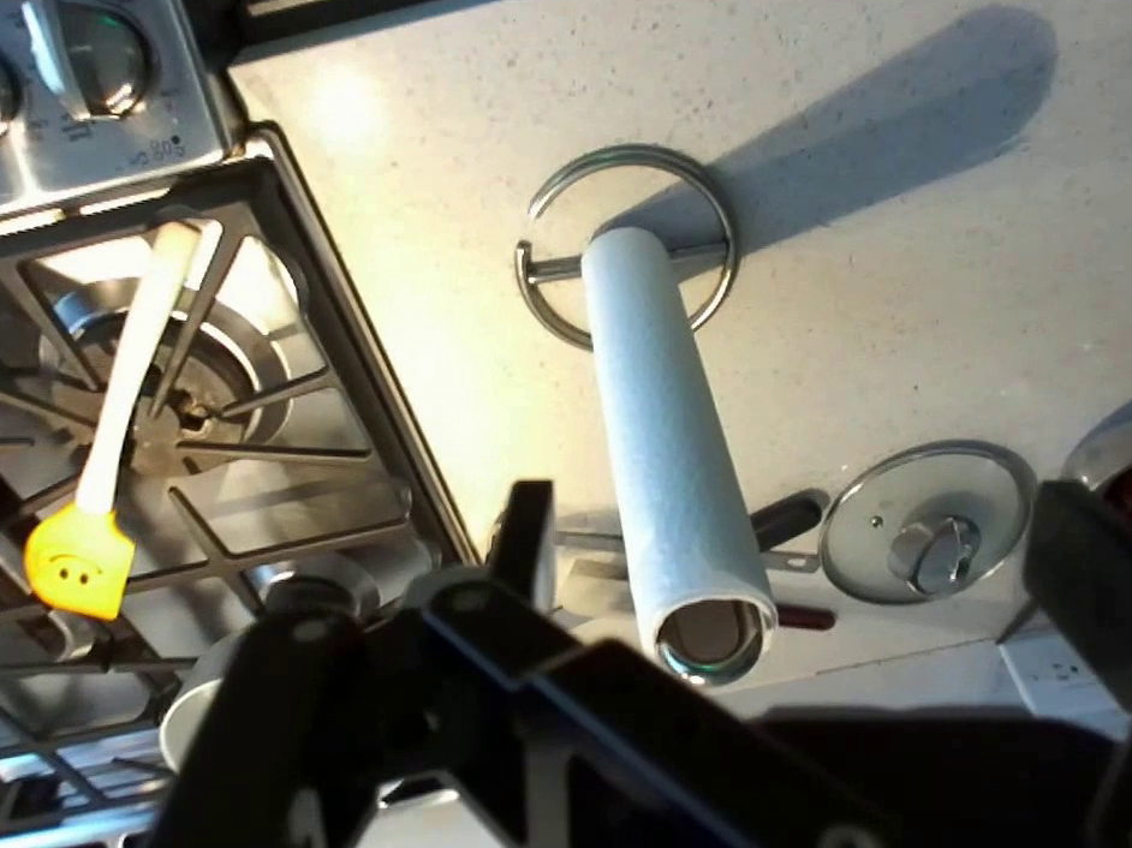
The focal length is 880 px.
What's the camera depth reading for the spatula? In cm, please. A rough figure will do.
58 cm
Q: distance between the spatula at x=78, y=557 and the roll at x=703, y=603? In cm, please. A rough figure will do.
46 cm
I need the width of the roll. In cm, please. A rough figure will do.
5 cm
